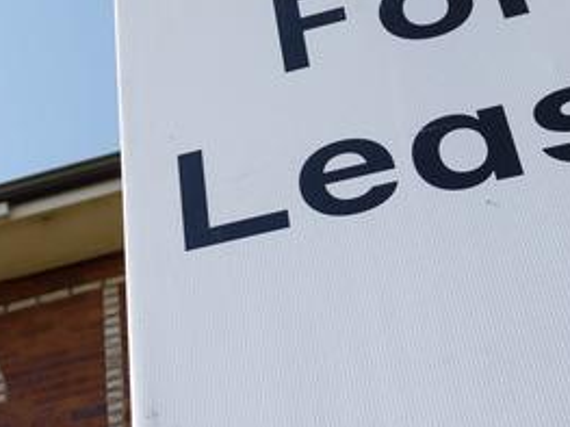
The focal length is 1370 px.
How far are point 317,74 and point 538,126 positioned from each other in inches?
21.8

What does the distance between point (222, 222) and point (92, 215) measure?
5827 millimetres

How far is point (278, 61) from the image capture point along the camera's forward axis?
10.6 feet

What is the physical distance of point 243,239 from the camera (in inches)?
115

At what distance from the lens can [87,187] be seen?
8.57 metres

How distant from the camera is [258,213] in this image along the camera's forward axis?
9.68 feet

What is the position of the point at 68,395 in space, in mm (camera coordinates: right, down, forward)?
(-1333, 1118, 8404)

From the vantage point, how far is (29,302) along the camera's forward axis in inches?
351

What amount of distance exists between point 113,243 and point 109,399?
112cm

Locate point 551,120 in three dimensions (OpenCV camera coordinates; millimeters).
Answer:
(564, -198, 2916)

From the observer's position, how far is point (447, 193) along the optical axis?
112 inches

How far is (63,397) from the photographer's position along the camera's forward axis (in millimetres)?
8404

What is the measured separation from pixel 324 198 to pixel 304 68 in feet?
1.37

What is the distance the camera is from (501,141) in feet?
9.60

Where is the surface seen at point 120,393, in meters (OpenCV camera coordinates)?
(-1.00, 1.09, 8.31)

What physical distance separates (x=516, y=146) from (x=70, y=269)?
639 centimetres

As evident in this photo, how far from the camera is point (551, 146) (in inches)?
114
